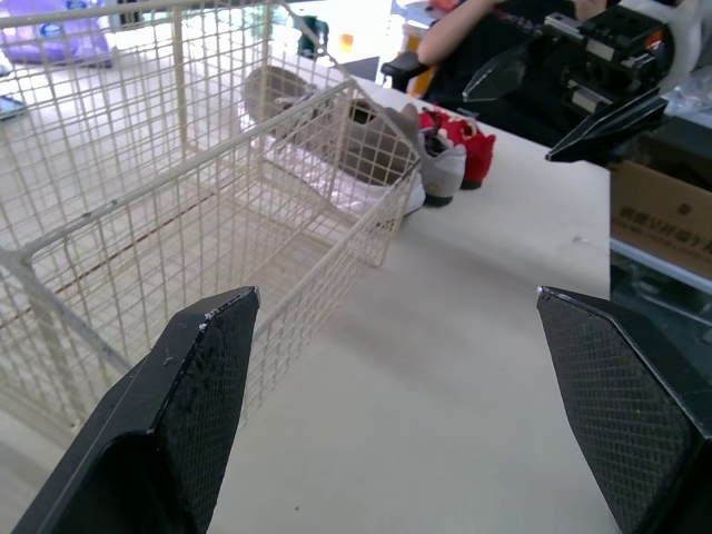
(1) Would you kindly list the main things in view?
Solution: Wire basket, shoes, table, black grippers, cardboard box, person
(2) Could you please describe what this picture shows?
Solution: A gripper's two black fingers reach over a white table holding a wire basket and some grey and red shoes, with another gripper, a cardboard box and a partly visible person beyond.
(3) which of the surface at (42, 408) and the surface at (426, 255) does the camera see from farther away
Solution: The surface at (426, 255).
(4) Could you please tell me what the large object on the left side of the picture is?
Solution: It is a white wire mesh basket.
